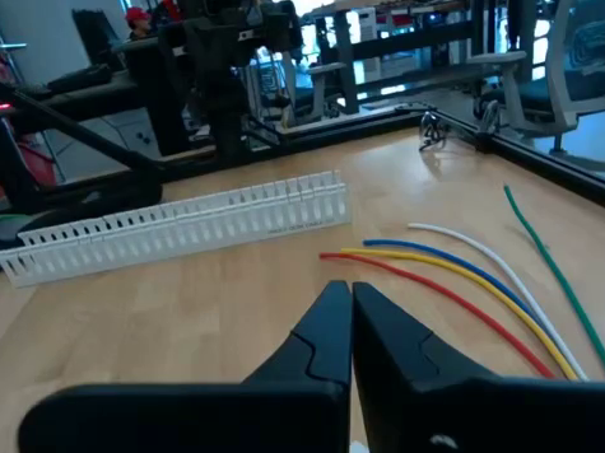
1. how long is the slotted white strip
around 0.390 meters
